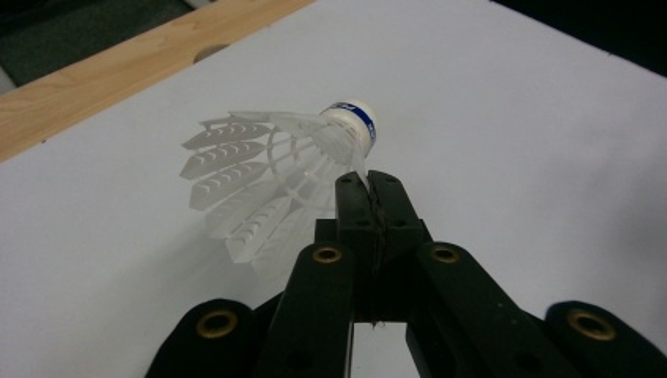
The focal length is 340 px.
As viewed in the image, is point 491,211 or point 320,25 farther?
point 320,25

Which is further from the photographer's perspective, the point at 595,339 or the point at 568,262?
the point at 568,262

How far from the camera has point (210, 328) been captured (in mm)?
57

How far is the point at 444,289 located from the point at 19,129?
0.33 metres

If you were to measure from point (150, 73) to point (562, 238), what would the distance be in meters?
0.34

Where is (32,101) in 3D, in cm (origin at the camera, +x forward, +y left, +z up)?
(27.4, 24.4, 7.1)

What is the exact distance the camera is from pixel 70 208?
20.2 cm

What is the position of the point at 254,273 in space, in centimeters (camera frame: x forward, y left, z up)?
(18.8, 4.4, -4.6)

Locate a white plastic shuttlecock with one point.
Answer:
(269, 167)

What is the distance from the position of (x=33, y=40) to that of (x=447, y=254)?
176.8 centimetres

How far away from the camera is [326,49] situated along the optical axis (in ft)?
0.99

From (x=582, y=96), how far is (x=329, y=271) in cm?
31.8

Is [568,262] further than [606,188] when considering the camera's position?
No

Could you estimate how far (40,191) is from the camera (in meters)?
0.21

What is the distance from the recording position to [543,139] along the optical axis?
25.7 cm

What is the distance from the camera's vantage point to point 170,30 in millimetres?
336

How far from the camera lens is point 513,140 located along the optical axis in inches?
9.99

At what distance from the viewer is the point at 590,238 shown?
212 mm
